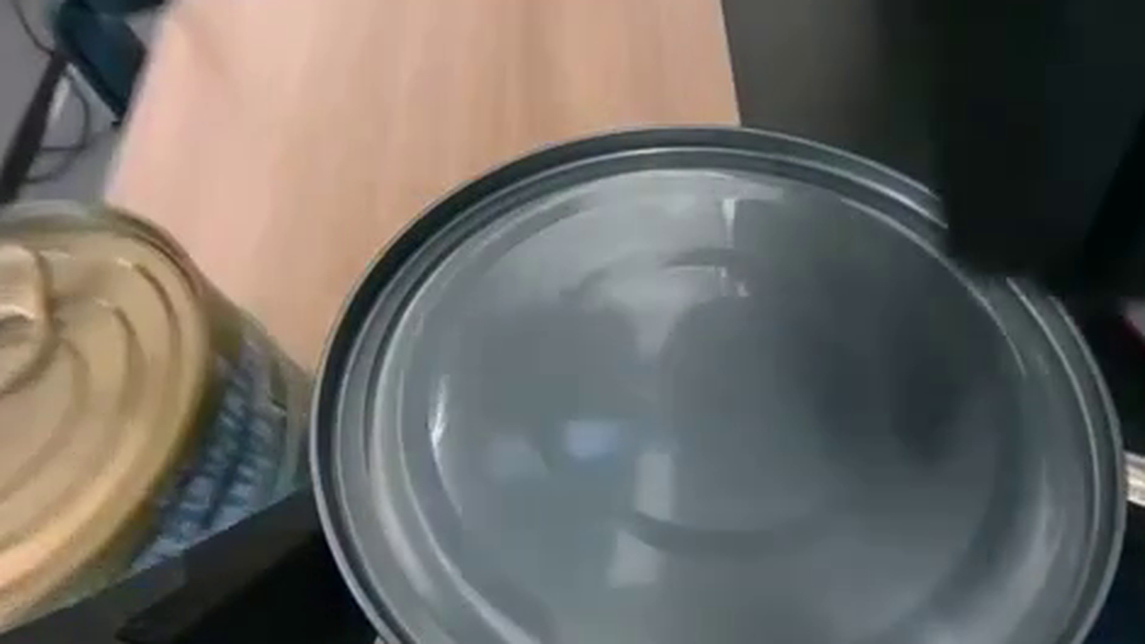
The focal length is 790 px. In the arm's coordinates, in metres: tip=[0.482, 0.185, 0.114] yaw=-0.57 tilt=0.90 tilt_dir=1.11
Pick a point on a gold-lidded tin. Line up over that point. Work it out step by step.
Gold-lidded tin: at (8, 433)
Going straight down, the gripper lands at: (696, 490)
Gap right in the picture ≈ -0.108 m
Gap up in the picture ≈ 0.013 m
Picture right, in the arm's axes = (cos(yaw), sin(yaw)) = (cos(-0.57), sin(-0.57)) = (0.842, -0.540)
Picture up, in the arm's axes = (-sin(yaw), cos(yaw)) = (0.540, 0.842)
Move = gap right · picture right + gap up · picture up = -0.108 · (0.842, -0.540) + 0.013 · (0.540, 0.842) = (-0.084, 0.069) m
Goal = tip + move = (0.482, 0.185) + (-0.084, 0.069) = (0.398, 0.254) m
Distance to move = √((-0.084)² + 0.069²) = 0.109 m
Lined up to begin with (within 0.02 m)? 0.109 ≥ 0.02, so no
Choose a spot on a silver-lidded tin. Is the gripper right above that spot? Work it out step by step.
Silver-lidded tin: at (720, 443)
Going straight down, the gripper lands at: (696, 490)
Gap right in the picture ≈ 0.004 m
Gap up in the picture ≈ -0.005 m (as if seen from straight overhead; perspective puts the point's pixel above the landing spot)
Picture right, in the arm's axes = (cos(yaw), sin(yaw)) = (cos(-0.57), sin(-0.57)) = (0.842, -0.540)
Picture up, in the arm's axes = (-sin(yaw), cos(yaw)) = (0.540, 0.842)
Move = gap right · picture right + gap up · picture up = 0.004 · (0.842, -0.540) + (-0.005) · (0.540, 0.842) = (0.001, -0.006) m
Goal = tip + move = (0.482, 0.185) + (0.001, -0.006) = (0.483, 0.179) m
Distance to move = √(0.001² + (-0.006)²) = 0.006 m
Lined up (within 0.02 m)? 0.006 < 0.02, so yes
